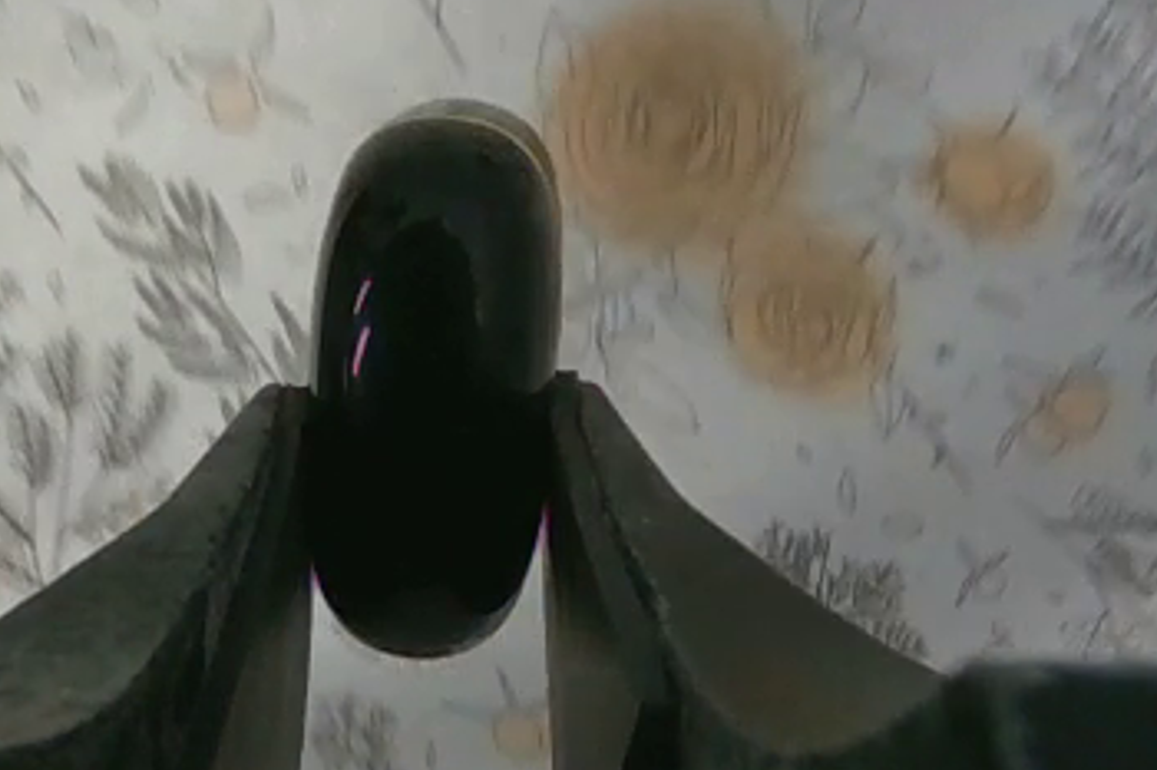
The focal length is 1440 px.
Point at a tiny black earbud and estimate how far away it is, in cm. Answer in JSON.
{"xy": [434, 315], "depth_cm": 12.6}
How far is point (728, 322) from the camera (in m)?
0.256
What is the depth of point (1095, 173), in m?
0.246
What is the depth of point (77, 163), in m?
0.259
